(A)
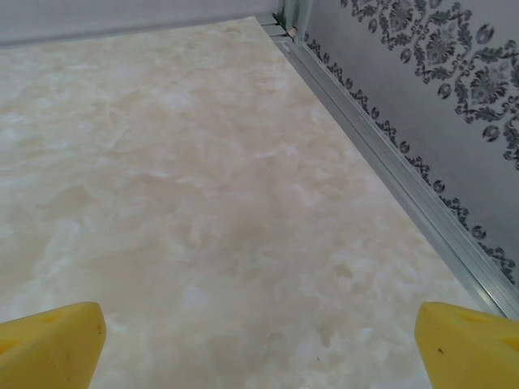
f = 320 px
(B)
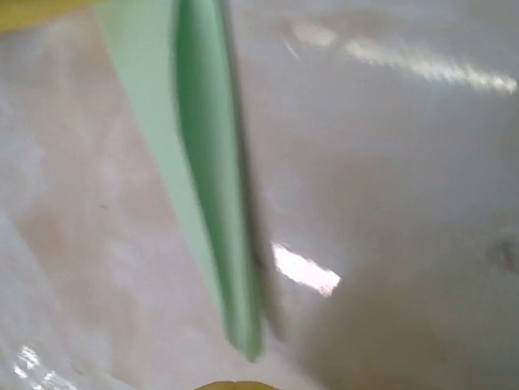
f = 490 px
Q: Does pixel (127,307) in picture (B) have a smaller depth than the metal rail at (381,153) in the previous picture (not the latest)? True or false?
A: True
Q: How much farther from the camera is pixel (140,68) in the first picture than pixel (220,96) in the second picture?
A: 0.227 m
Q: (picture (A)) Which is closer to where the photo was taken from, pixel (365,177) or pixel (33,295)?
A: Pixel (33,295)
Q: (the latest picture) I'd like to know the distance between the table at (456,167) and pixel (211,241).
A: Roughly 0.052 m
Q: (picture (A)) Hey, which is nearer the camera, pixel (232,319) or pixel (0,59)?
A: Pixel (232,319)
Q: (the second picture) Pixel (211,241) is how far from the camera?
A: Roughly 0.106 m
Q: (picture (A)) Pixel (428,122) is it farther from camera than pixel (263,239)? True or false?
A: True
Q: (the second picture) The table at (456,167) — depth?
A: Roughly 0.077 m
